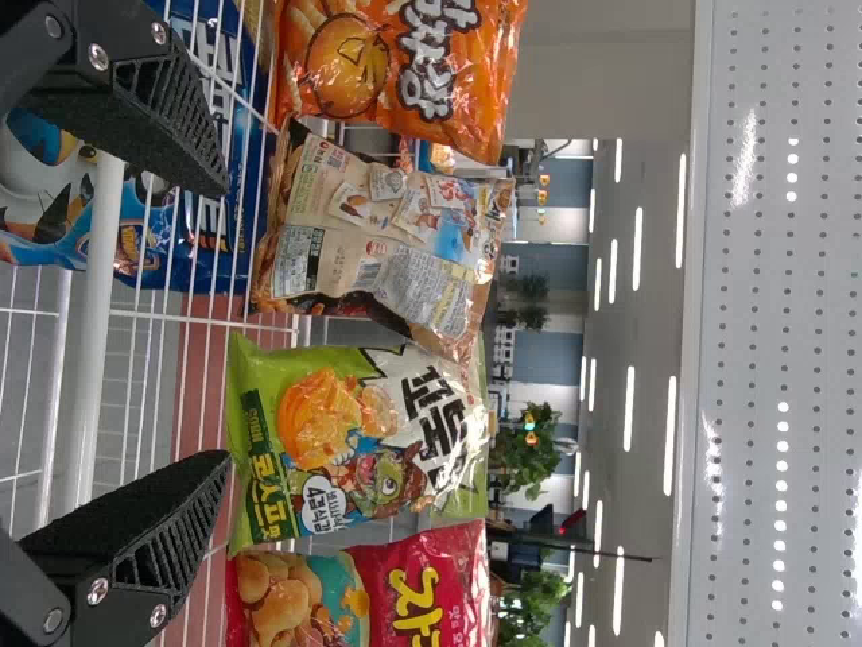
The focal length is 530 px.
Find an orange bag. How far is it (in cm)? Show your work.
Location: (423, 68)
Opposite edges: (278, 42), (510, 83)
Size in pixels = sqrt((510 - 278)^2 + (83 - 42)^2) = 236 px
Physical size ≈ 19.9 cm
Distance from the camera = focal length * physical size / size in pixels = 530 * 19.9 / 236 = 44.7 cm
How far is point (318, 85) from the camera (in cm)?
42.2
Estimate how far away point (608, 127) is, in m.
2.149
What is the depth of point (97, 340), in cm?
25.9
